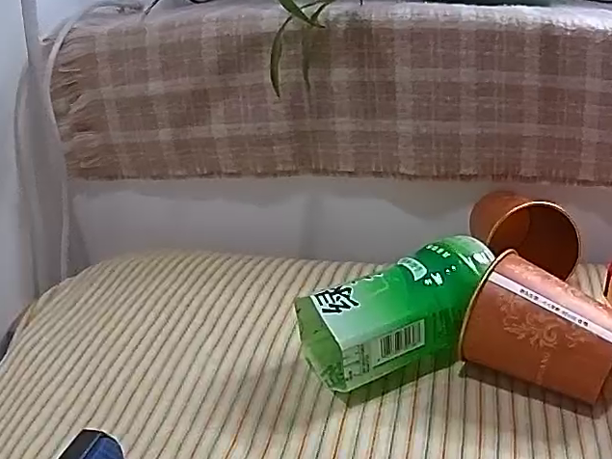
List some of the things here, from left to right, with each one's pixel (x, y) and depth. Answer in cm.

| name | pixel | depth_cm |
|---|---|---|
| green plastic bottle | [353, 335] | 30.1 |
| orange paper cup | [541, 231] | 40.2 |

